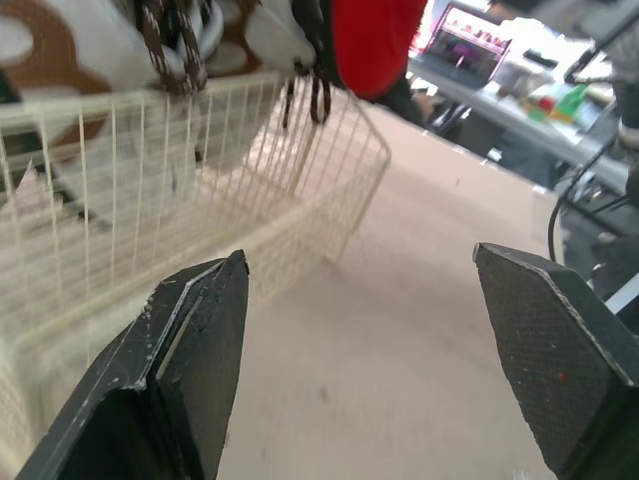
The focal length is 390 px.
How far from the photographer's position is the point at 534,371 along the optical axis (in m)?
0.076

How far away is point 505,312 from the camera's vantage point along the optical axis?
0.291 feet

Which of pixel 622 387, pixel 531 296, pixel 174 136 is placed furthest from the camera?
pixel 174 136

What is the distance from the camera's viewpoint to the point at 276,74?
0.744 feet

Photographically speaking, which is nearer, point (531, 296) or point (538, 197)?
point (531, 296)

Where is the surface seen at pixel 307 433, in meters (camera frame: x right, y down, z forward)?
(-0.009, 0.113, 0.225)

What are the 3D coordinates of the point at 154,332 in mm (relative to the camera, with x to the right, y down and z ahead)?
(-28, 16, 64)

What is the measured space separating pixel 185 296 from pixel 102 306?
8.35 inches

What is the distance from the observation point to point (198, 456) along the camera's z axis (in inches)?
2.51

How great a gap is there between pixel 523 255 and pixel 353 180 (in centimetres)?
22.2

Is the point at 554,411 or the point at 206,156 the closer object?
the point at 554,411

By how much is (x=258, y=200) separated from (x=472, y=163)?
42.3cm

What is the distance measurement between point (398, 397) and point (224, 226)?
0.202 metres

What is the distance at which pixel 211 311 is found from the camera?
72mm

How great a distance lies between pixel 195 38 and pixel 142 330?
0.122 metres

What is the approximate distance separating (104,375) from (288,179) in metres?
0.341

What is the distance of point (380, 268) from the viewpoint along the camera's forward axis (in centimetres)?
36.3

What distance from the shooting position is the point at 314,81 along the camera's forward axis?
0.243 metres

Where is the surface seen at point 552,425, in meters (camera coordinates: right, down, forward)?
(0.041, 0.034, 0.070)

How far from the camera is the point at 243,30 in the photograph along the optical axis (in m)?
0.197

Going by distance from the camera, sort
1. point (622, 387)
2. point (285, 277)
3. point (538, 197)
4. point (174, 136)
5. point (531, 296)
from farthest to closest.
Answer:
1. point (538, 197)
2. point (285, 277)
3. point (174, 136)
4. point (531, 296)
5. point (622, 387)

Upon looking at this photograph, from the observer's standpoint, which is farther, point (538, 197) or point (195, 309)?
point (538, 197)

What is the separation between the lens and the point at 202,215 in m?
0.353
